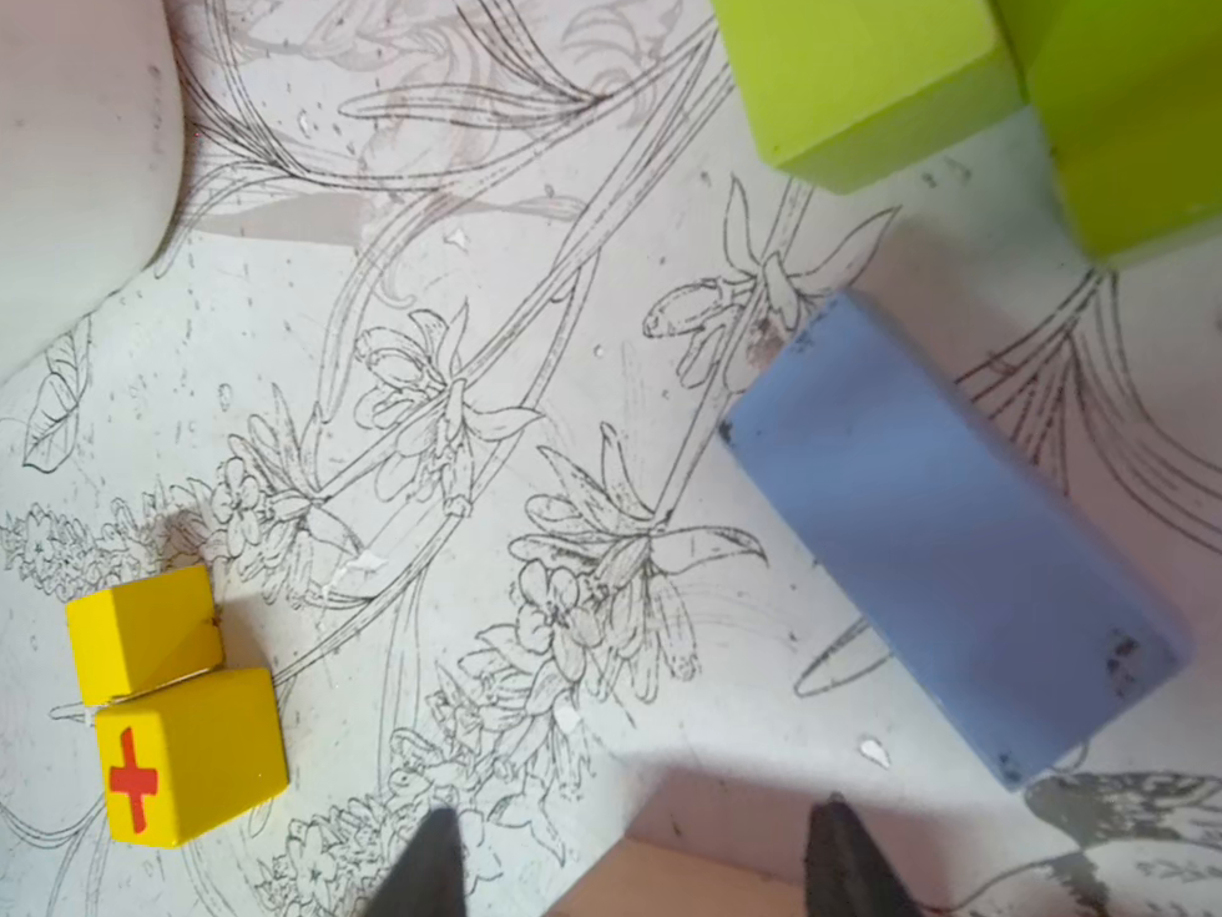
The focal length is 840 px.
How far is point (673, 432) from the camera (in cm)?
15.0
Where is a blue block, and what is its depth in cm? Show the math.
Pixel: (1015, 614)
Endpoints: (861, 611), (1028, 464)
Span in the image = sqrt((1028 - 861)**2 + (611 - 464)**2) = 222 px
Real span ~ 2.9 cm
Depth = focal length * real span / span in the image = 840 * 2.9 / 222 = 11.0 cm
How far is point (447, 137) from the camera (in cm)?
17.6
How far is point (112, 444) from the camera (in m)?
0.25
